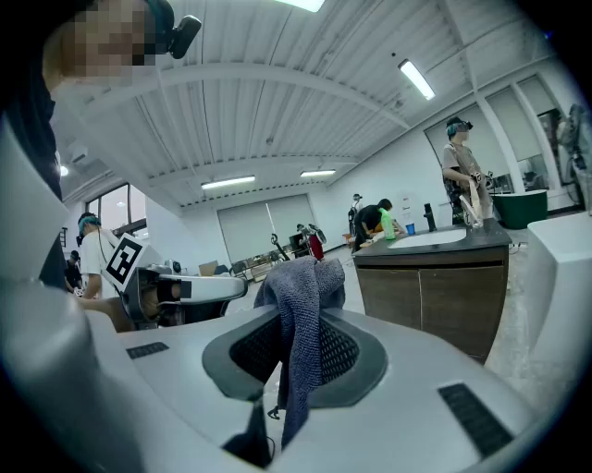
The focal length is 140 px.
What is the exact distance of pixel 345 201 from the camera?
503.4 cm

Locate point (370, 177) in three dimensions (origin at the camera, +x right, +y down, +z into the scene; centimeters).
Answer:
(232.9, -185.1, 392.6)

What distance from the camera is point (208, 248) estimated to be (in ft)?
12.98

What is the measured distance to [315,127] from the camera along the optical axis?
2.35 m

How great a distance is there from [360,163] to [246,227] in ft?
14.25

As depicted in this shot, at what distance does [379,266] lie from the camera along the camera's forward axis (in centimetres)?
70.3

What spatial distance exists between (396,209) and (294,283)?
446.5 cm

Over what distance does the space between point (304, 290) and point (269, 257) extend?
462.1 cm

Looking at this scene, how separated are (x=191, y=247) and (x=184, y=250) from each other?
0.851 feet

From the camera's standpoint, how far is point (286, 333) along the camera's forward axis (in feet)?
0.28

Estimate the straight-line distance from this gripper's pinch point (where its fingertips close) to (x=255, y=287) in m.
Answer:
3.74

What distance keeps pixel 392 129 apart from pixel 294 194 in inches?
145.72

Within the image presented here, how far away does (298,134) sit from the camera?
2.43 meters

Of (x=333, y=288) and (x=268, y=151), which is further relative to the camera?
(x=268, y=151)

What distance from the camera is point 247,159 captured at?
2735mm

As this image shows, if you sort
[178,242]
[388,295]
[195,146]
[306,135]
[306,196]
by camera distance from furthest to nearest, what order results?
[306,196], [178,242], [306,135], [195,146], [388,295]

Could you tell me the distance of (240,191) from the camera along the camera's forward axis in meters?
4.25

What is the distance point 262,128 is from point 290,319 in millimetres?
2772

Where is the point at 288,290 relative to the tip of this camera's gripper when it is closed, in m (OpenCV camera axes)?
(0.001, -0.017, -0.016)

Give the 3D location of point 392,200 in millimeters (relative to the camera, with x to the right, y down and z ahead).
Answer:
(2748, -1045, 3480)

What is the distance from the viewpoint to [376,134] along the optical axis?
2.86 metres

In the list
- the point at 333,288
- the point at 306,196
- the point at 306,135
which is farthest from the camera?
the point at 306,196

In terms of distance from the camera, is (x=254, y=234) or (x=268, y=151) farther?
(x=254, y=234)

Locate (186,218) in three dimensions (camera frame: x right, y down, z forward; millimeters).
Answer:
(-3430, -564, 3703)

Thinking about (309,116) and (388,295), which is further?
(309,116)

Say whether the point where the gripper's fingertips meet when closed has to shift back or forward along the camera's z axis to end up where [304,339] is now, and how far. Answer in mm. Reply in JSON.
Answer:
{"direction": "back", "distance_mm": 28}

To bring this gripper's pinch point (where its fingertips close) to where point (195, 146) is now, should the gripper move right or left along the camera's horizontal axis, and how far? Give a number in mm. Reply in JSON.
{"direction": "left", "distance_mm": 1670}
